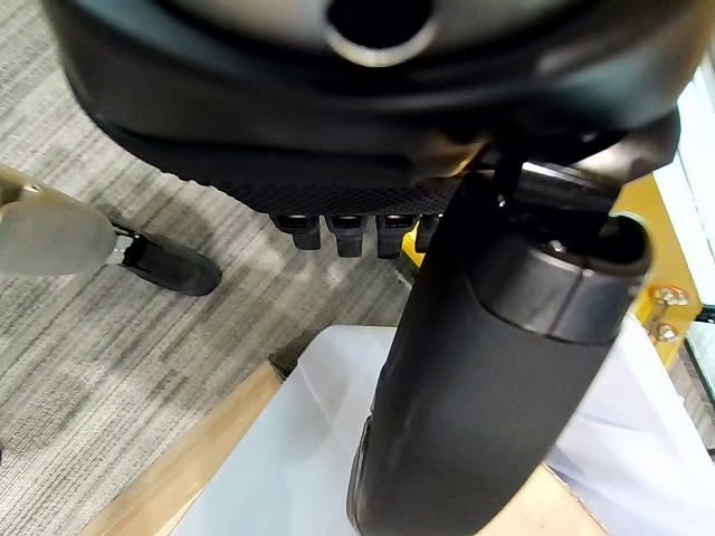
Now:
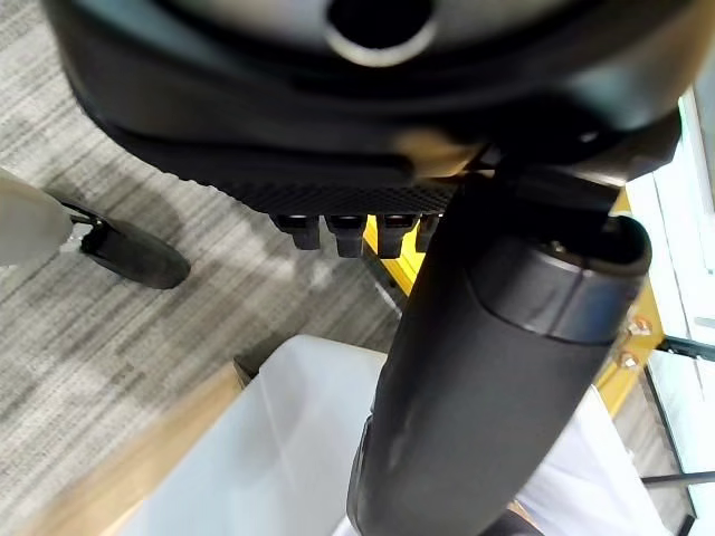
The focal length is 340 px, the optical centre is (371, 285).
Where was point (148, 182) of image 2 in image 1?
[177, 196]
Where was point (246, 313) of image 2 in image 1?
[276, 313]
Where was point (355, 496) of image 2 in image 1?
on the gripper
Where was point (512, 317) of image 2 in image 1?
on the gripper
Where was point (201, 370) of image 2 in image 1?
[239, 370]
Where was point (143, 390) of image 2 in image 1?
[187, 393]
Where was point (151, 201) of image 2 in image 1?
[181, 214]
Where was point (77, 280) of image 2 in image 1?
[121, 294]
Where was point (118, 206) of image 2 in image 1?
[153, 220]
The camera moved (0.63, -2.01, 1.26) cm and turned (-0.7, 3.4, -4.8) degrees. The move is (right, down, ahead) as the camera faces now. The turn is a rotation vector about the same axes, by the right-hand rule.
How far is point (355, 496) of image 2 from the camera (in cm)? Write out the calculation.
Match in image 1: it moves with the camera, so can't triangulate
Depth by eye ≈ 10.8 cm
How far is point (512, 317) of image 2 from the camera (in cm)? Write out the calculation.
Match in image 1: it moves with the camera, so can't triangulate
Depth by eye ≈ 5.9 cm
